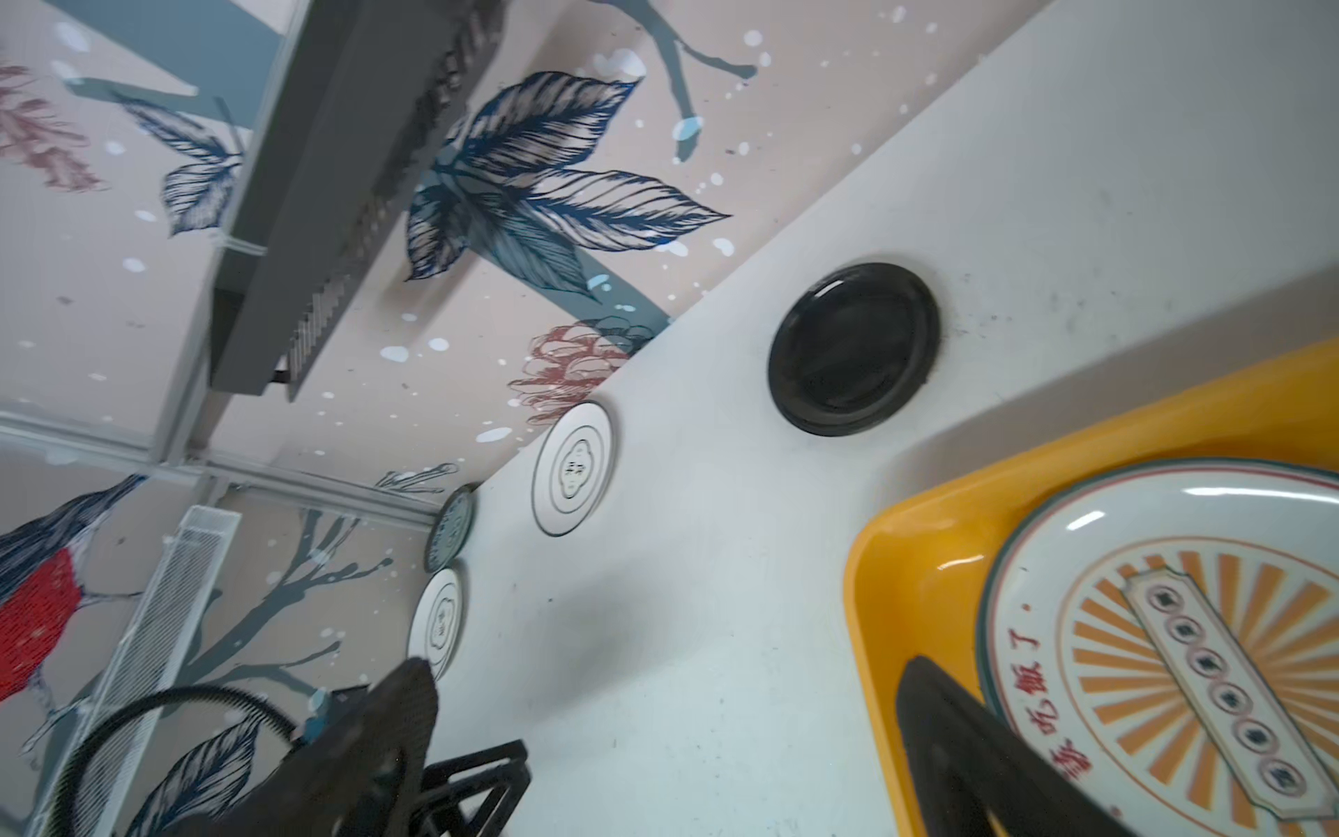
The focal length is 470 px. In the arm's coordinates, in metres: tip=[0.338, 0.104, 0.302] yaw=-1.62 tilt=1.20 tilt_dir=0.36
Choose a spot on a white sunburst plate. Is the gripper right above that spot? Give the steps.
White sunburst plate: at (1160, 623)
Where the gripper would land: (1018, 705)
Offset right in the picture ≈ 0.076 m
Offset up in the picture ≈ 0.029 m
Picture right, in the arm's axes = (cos(yaw), sin(yaw)) = (cos(-1.62), sin(-1.62)) = (-0.049, -0.999)
Picture up, in the arm's axes = (-sin(yaw), cos(yaw)) = (0.999, -0.049)
Move = offset right · picture right + offset up · picture up = 0.076 · (-0.049, -0.999) + 0.029 · (0.999, -0.049) = (0.025, -0.077) m
New position = tip + move = (0.338, 0.104) + (0.025, -0.077) = (0.363, 0.027) m
Distance to move = √(0.025² + (-0.077)²) = 0.081 m
Lined up (within 0.02 m)? 0.081 ≥ 0.02, so no
